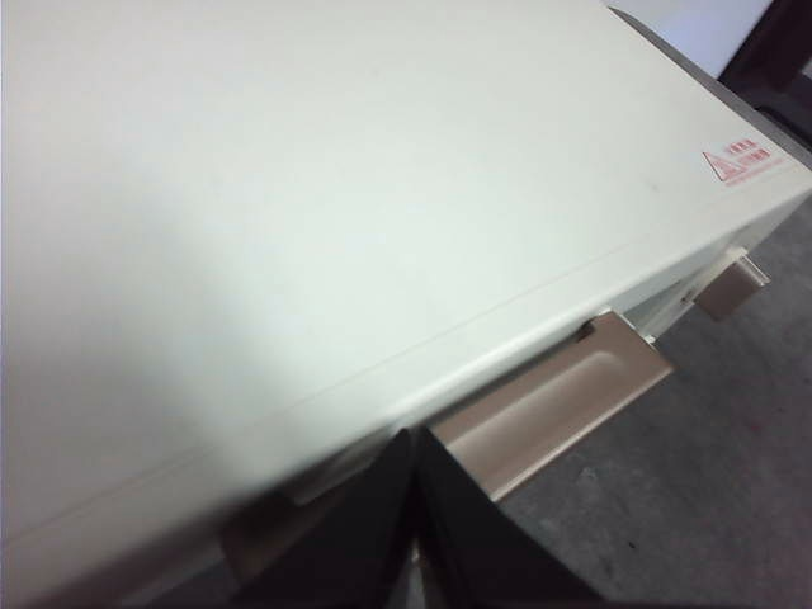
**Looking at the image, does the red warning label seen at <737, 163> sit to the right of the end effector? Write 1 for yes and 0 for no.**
1

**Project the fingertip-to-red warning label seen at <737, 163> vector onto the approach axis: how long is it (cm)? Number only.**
13.9

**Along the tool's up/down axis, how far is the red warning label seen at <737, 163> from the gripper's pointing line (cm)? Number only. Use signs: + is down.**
-4.2

